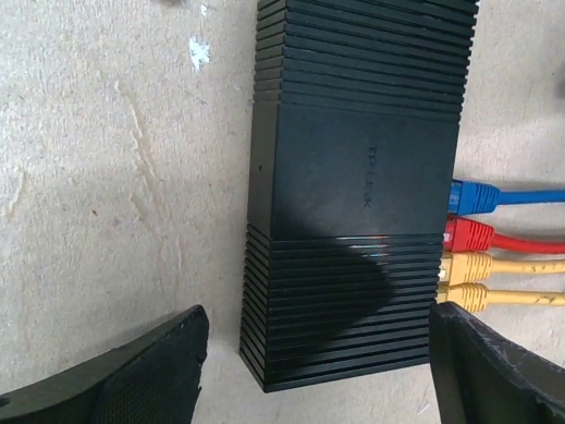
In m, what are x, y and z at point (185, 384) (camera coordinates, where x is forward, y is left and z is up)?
(0.125, 0.025, -0.045)

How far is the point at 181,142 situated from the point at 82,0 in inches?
1.73

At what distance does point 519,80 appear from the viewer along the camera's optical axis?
0.19 metres

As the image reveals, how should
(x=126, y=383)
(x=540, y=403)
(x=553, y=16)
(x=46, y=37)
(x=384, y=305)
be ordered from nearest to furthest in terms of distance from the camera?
(x=540, y=403)
(x=126, y=383)
(x=46, y=37)
(x=384, y=305)
(x=553, y=16)

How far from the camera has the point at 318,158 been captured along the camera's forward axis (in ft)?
0.45

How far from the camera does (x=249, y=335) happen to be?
0.16m

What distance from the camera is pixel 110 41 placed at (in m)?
0.14

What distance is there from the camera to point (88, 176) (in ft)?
0.47

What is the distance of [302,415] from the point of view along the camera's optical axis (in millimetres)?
187

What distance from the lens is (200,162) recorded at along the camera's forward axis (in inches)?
6.03

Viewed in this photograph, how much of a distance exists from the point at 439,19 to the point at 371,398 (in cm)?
15.2

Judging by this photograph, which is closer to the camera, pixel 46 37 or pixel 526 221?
pixel 46 37

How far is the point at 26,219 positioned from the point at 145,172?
3.4 centimetres

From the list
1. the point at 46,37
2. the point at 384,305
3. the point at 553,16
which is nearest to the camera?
the point at 46,37

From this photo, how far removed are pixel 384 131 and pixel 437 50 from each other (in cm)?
3.1

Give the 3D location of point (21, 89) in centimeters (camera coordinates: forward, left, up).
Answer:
(13.4, 6.7, 3.2)

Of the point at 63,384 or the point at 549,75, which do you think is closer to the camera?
the point at 63,384

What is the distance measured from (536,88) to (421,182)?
9.0cm

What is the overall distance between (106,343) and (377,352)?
88mm

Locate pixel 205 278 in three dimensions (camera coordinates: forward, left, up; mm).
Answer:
(161, 25, -22)

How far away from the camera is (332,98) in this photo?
0.444ft

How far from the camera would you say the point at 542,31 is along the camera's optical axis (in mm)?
189

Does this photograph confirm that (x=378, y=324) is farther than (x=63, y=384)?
Yes
